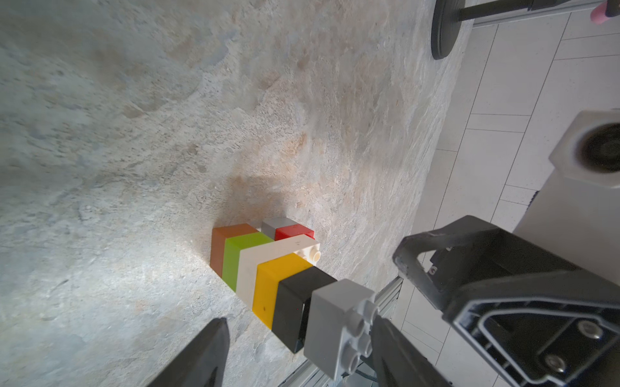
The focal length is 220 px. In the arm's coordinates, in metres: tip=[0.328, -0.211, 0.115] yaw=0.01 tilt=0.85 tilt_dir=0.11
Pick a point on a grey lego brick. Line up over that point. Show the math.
Grey lego brick: pixel (343, 308)
Where the gripper would land: (199, 241)
Error right in the picture ≈ 0.016 m
Error up in the picture ≈ 0.005 m, after correcting for the viewing angle (in raw pixels, the point is below the landing spot)
Picture right, in the arm's axes = (cos(yaw), sin(yaw)) = (cos(0.01), sin(0.01)) = (1.000, 0.010)
Picture up, in the arm's axes = (-sin(yaw), cos(yaw)) = (-0.010, 1.000)
Move = error right × picture right + error up × picture up = 0.016 × (1.000, 0.010) + 0.005 × (-0.010, 1.000) = (0.016, 0.005) m
Target = tip + move = (0.328, -0.211) + (0.016, 0.005) = (0.344, -0.206) m
Distance to move = √(0.016² + 0.005²) = 0.017 m
Lined up before moving (within 0.02 m)? 0.017 < 0.02, so yes
